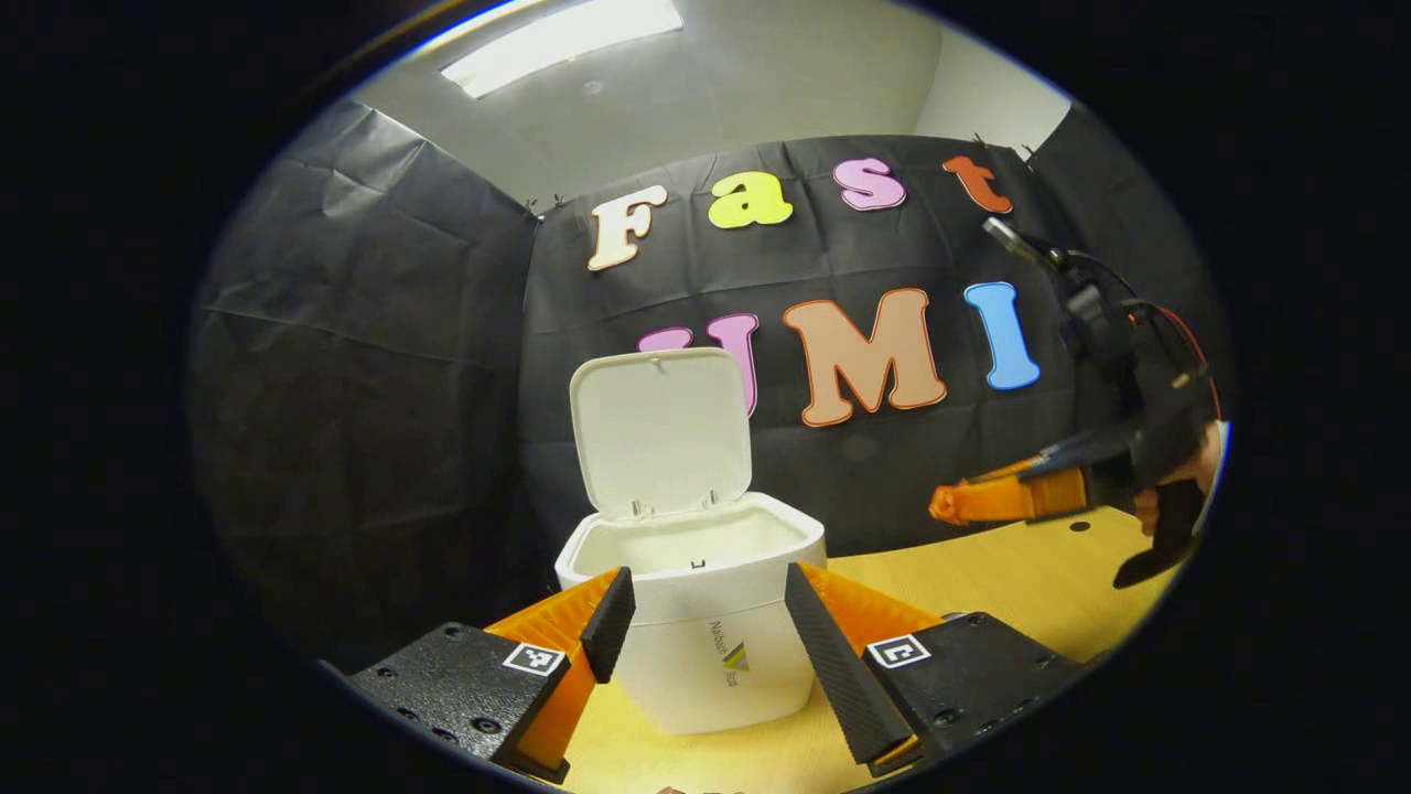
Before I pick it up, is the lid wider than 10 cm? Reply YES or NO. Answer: YES
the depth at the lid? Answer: about 34.2 cm
